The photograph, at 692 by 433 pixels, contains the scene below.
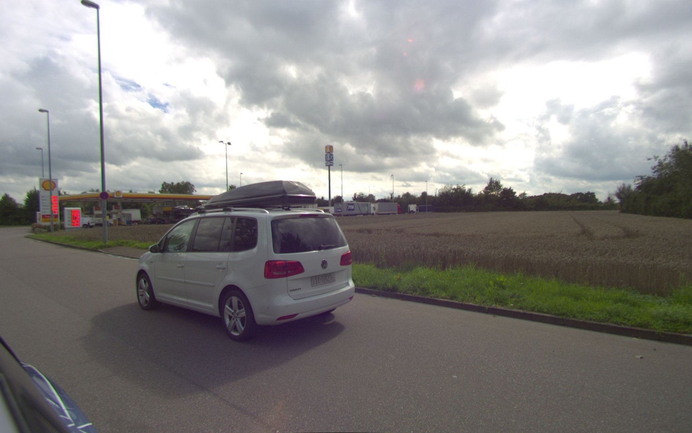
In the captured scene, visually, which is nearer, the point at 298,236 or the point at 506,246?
the point at 298,236

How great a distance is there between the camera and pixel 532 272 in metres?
7.15

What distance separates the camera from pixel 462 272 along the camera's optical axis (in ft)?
23.7

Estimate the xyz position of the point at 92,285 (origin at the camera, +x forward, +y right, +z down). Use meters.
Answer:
(8.77, -6.04, 1.66)

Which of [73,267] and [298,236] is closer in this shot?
[298,236]

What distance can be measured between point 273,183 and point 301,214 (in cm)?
132

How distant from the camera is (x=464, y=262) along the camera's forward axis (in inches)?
324

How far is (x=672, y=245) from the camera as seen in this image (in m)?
9.82

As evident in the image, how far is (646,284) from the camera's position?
6.05 m

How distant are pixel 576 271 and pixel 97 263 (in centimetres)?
1519

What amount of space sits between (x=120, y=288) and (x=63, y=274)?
12.6 ft

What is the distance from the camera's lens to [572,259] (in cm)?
688

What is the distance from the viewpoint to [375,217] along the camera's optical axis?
4.68 metres

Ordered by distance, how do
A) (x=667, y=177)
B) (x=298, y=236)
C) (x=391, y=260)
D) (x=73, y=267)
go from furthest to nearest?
(x=667, y=177) > (x=73, y=267) > (x=391, y=260) > (x=298, y=236)

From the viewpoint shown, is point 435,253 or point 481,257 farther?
point 435,253

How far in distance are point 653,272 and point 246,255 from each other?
6573 mm

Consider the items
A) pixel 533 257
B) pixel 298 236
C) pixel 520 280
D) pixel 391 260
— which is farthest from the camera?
pixel 533 257

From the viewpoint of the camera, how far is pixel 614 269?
6.54m

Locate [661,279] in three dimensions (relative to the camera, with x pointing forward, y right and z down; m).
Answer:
(5.89, 5.27, 1.02)

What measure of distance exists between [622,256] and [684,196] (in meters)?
35.7

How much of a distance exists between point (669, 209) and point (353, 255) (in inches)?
1843

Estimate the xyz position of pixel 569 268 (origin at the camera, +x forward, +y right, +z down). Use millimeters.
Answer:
(6615, 4210, 944)

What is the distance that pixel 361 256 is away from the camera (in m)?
4.02
